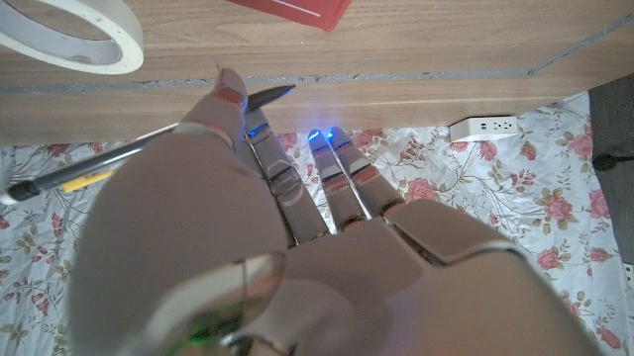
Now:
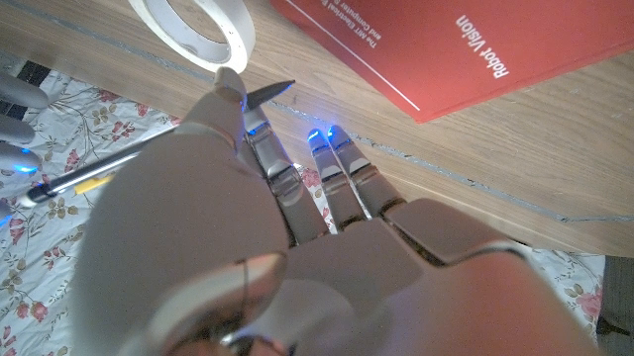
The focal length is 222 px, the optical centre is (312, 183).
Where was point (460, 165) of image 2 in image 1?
[408, 62]
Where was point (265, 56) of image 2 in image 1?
[160, 32]
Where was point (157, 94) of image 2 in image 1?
[98, 125]
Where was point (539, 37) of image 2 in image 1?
out of view
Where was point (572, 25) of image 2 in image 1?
out of view
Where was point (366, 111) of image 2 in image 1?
[289, 46]
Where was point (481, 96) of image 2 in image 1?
out of view
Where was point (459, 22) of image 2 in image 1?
out of view
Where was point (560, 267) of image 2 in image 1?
[547, 123]
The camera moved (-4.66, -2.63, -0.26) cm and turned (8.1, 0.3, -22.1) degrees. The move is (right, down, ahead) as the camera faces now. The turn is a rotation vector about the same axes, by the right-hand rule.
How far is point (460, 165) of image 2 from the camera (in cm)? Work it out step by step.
Same point in image 1: (408, 62)
Lens distortion: small, but non-square pixels can throw off triangulation
Depth by eye ≈ 33.1 cm
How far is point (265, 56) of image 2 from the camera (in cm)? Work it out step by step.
Same point in image 1: (160, 32)
Lens distortion: small, but non-square pixels can throw off triangulation
Depth by eye ≈ 25.2 cm
